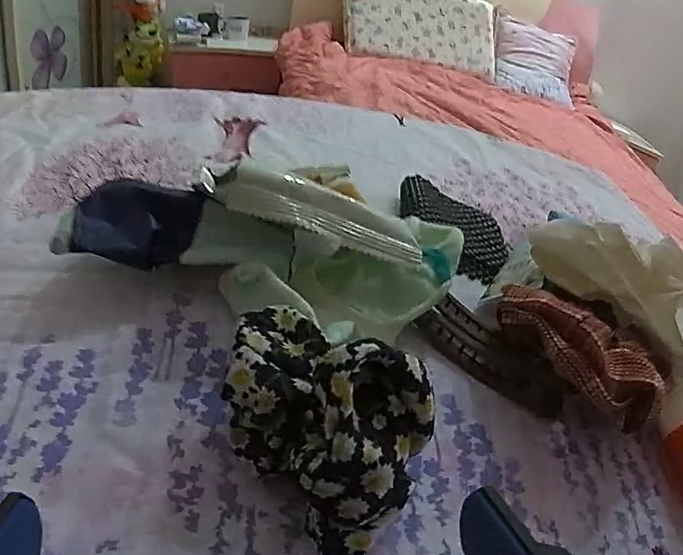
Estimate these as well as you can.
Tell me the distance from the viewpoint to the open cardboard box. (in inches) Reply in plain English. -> There isn't an open cardboard box in this view.
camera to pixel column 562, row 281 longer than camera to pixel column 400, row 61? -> No
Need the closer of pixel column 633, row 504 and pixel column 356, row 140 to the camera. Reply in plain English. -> Pixel column 633, row 504.
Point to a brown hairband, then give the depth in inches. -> column 480, row 349, 8.9 inches
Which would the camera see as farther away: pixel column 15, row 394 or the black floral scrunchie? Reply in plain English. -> I think pixel column 15, row 394.
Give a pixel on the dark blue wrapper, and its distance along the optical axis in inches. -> column 133, row 225, 8.0 inches
